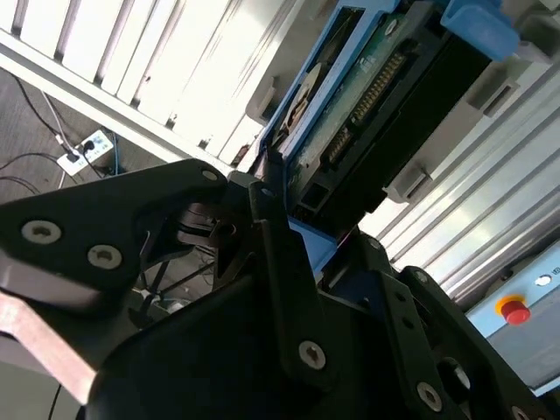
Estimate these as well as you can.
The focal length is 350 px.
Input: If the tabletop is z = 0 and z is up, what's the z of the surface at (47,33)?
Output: Approximately 0.0 centimeters.
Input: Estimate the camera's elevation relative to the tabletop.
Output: Approximately 35.7 centimeters.
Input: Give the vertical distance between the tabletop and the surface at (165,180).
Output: Approximately 27.1 centimeters.
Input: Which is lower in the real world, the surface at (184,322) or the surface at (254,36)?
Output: The surface at (254,36).
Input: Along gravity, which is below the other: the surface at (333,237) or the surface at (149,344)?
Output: The surface at (333,237).
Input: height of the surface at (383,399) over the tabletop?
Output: Approximately 31.6 centimeters.
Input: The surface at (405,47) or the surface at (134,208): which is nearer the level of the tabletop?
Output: The surface at (405,47).
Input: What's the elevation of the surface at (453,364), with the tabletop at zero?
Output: Approximately 29.6 centimeters.
